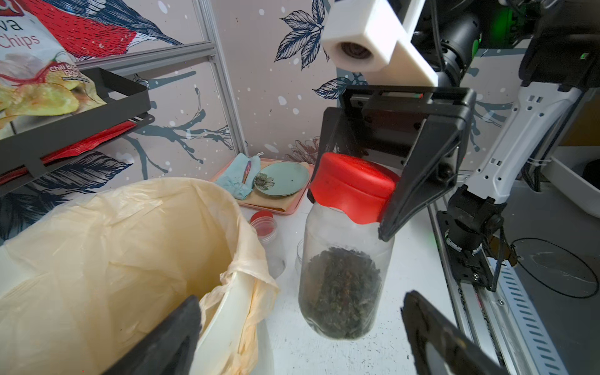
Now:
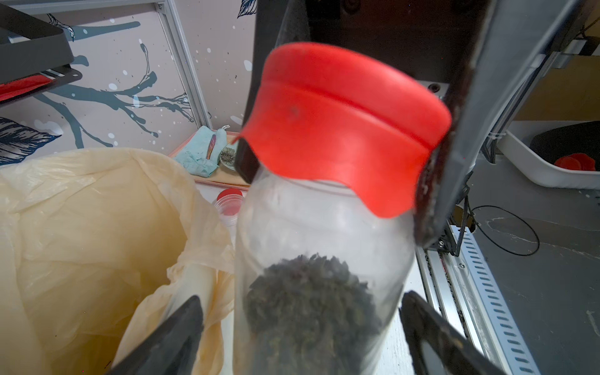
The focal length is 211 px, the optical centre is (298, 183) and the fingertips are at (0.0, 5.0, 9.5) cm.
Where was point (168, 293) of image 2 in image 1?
[222, 292]
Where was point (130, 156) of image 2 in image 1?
[190, 184]
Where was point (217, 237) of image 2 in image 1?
[256, 252]
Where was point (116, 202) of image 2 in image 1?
[175, 220]
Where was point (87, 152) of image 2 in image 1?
[160, 180]
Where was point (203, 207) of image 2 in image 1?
[246, 228]
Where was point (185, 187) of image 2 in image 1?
[231, 211]
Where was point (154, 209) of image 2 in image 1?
[203, 227]
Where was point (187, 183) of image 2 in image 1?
[234, 207]
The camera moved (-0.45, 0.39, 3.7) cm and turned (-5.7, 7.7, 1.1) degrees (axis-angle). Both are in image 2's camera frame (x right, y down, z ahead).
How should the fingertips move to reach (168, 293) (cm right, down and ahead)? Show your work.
Match in image 1: (222, 292)
Lens distortion: small
Without the rotation = (222, 292) rotated by (5.7, -7.7, -1.1) degrees = (195, 274)
Shift in x = 195 - 168 = 27 px
Pixels from centre = 195 - 298 = -103 px
Depth = (focal length · move right - pixels from centre · move ahead) / shift = (211 · (-0.45) - (-103) · 3.7) / 27 = (-94.95 - (-381.1)) / 27 = 286.15 / 27 = 10.6 cm
Right of the camera ≈ -6.5 cm
Down from the camera ≈ 5.2 cm
Offset = (right, down, depth) - fingertips = (-6.5, 5.2, 10.6) - (0.0, 5.0, 9.5) = (-6.5, 0.2, 1.1) cm
Between the fingers? no
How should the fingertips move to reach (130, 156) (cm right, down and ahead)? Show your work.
Match in image 1: (190, 184)
Lens distortion: small
Without the rotation = (190, 184) rotated by (5.7, -7.7, -1.1) degrees = (151, 165)
Shift in x = 151 - 130 = 21 px
Pixels from centre = 151 - 298 = -147 px
Depth = (focal length · move right - pixels from centre · move ahead) / shift = (211 · (-0.45) - (-147) · 3.7) / 21 = (-94.95 - (-543.9)) / 21 = 448.95 / 21 = 21.4 cm
Right of the camera ≈ -17.1 cm
Down from the camera ≈ -2.5 cm
Offset = (right, down, depth) - fingertips = (-17.1, -2.5, 21.4) - (0.0, 5.0, 9.5) = (-17.1, -7.5, 11.9) cm
Between the fingers? no
